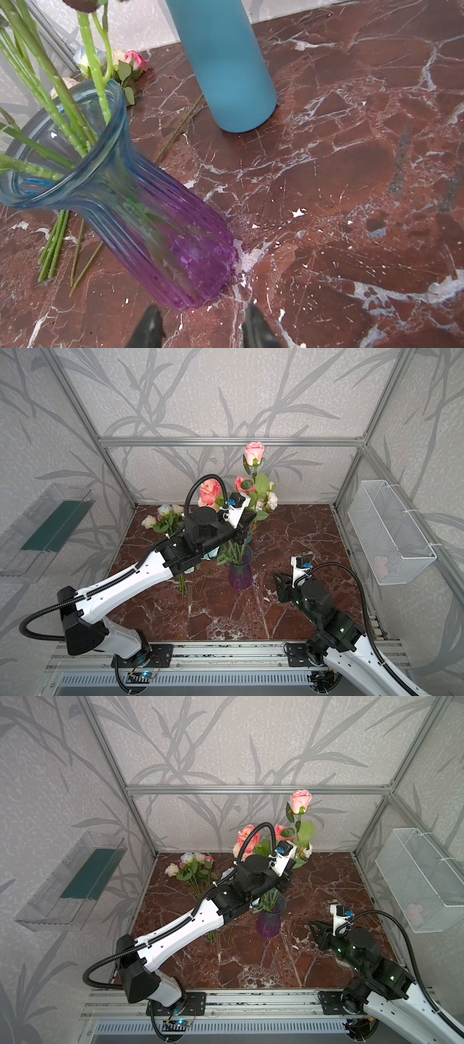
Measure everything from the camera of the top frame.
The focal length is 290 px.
fingertip-to-blue vase at <218, 40> lateral offset: Right by 28 millimeters.
measured depth of the blue vase at <218, 40>: 332 millimeters.
wrist image vertical delta from the gripper axis to the blue vase at <218, 40>: Up by 45 millimeters.
